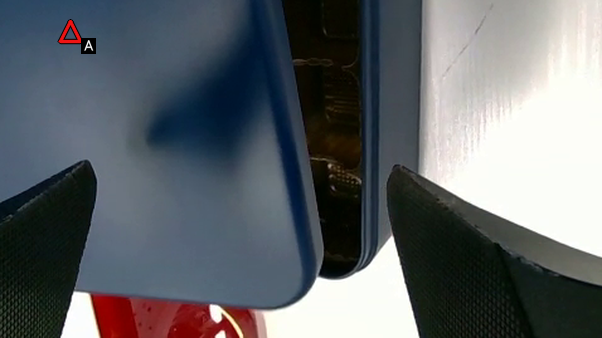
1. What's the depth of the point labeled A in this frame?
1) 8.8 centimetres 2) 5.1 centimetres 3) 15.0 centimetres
3)
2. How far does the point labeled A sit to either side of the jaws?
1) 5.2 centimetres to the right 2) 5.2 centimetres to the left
2)
